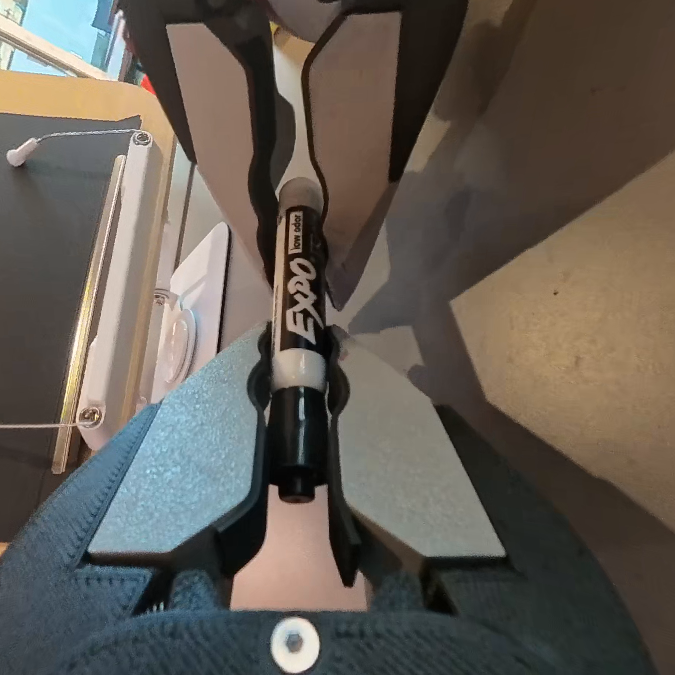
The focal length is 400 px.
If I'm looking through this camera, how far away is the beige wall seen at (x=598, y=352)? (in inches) The depth is 4.6 in.
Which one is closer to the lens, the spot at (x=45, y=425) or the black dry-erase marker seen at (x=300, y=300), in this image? The black dry-erase marker seen at (x=300, y=300) is the nearer one.
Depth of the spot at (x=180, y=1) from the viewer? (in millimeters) 114 mm or so.
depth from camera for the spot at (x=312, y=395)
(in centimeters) About 10.9 cm from the camera.
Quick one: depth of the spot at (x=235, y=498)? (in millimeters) I'd estimate 69 mm.
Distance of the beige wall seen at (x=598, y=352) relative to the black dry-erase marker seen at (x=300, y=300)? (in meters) My estimate is 0.084 m.
